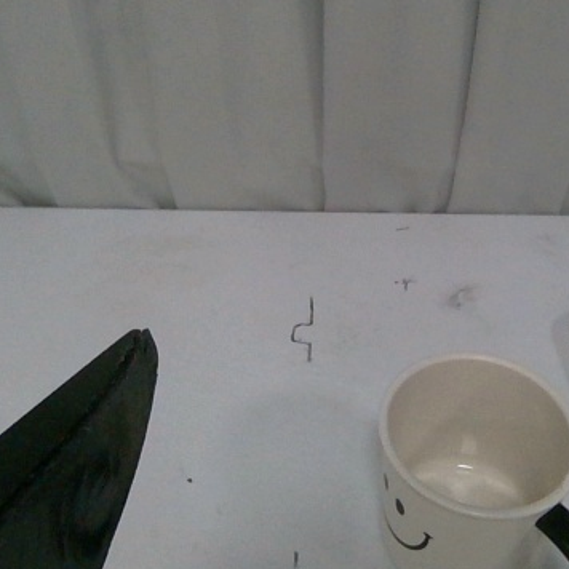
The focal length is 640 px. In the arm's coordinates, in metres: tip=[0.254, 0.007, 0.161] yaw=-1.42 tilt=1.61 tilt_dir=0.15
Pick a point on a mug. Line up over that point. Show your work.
Mug: pixel (475, 465)
Spot straight below the gripper: below the picture
Error right in the picture ≈ 0.076 m
Error up in the picture ≈ 0.181 m
Picture right, in the arm's axes = (cos(yaw), sin(yaw)) = (cos(-1.42), sin(-1.42)) = (0.150, -0.989)
Picture up, in the arm's axes = (-sin(yaw), cos(yaw)) = (0.989, 0.150)
Move = error right × picture right + error up × picture up = 0.076 × (0.150, -0.989) + 0.181 × (0.989, 0.150) = (0.190, -0.048) m
New position = tip + move = (0.254, 0.007) + (0.190, -0.048) = (0.444, -0.041) m
Length of the move = √(0.190² + (-0.048)²) = 0.196 m
Lined up already (within 0.02 m)? 0.196 ≥ 0.02, so no
